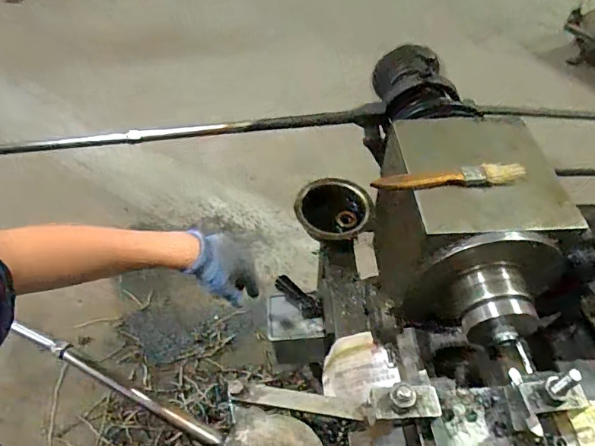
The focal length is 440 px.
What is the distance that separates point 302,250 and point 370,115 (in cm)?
96.5

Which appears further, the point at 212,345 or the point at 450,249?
the point at 212,345

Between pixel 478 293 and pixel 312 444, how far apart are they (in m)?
0.210

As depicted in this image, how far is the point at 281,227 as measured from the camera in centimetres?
180.0

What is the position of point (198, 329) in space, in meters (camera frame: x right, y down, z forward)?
(-0.327, 0.352, 1.449)

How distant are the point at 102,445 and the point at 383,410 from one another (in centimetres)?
114.5

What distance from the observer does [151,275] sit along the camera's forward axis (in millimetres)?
1567

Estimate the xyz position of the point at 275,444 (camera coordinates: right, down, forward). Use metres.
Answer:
(-0.020, 0.205, 0.407)

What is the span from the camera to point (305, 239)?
170.6 centimetres

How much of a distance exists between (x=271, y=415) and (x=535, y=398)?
235 millimetres

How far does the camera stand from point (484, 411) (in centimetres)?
39.9

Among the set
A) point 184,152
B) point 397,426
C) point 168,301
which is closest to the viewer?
point 397,426

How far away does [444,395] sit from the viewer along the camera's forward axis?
16.03 inches

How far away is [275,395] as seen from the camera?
431mm

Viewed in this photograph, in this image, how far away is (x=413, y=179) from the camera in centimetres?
44.3

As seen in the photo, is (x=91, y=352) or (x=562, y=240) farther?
(x=91, y=352)

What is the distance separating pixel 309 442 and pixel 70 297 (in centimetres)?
134.4

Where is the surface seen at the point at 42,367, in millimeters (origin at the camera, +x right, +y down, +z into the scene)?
(-723, 410, 1251)

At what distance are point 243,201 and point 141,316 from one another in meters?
0.609

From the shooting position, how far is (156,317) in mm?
1492

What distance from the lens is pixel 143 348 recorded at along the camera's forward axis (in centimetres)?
141.2

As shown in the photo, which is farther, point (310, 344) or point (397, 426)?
point (310, 344)

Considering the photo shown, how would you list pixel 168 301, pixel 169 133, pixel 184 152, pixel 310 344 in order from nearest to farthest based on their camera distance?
pixel 169 133 < pixel 310 344 < pixel 168 301 < pixel 184 152
